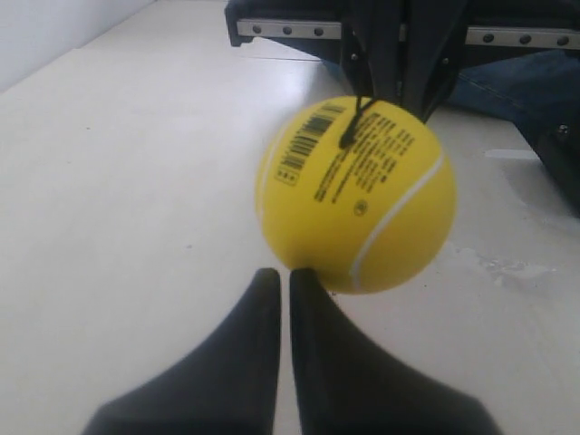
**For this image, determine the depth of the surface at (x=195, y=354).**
The depth is 7.0 cm.

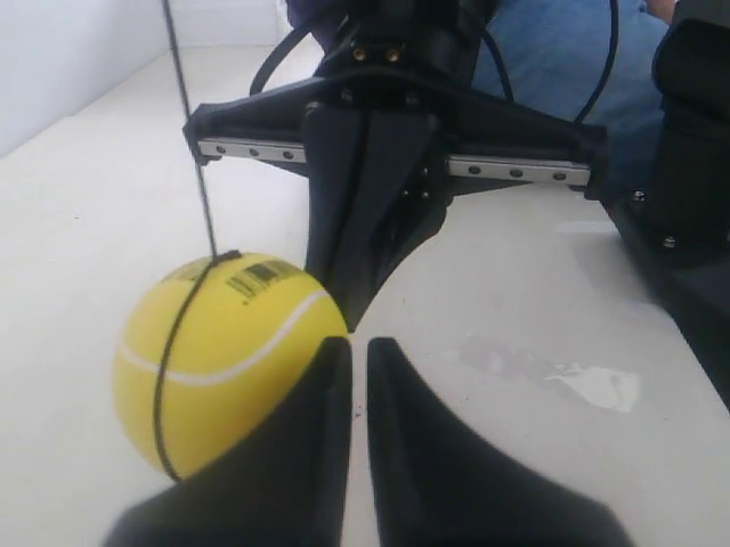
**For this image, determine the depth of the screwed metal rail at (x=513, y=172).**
The depth is 18.8 cm.

